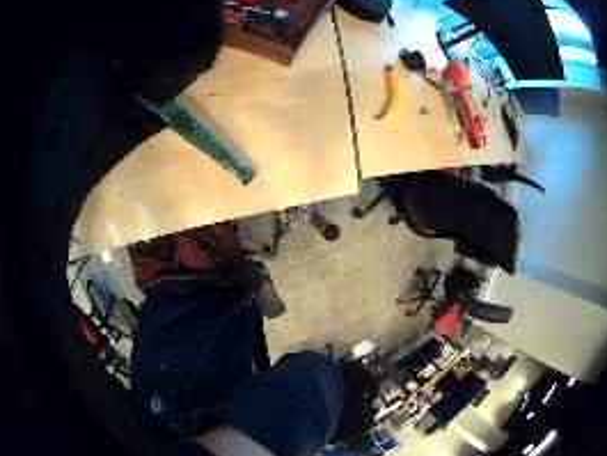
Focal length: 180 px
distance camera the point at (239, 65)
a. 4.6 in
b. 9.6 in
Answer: b.
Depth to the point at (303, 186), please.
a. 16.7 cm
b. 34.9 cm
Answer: b.
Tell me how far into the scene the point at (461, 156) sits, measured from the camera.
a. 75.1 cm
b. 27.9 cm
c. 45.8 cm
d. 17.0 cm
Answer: c.
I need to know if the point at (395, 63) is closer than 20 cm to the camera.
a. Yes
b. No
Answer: b.
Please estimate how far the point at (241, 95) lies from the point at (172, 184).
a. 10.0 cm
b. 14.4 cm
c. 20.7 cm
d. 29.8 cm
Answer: c.
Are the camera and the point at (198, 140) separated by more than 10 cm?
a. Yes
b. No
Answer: a.
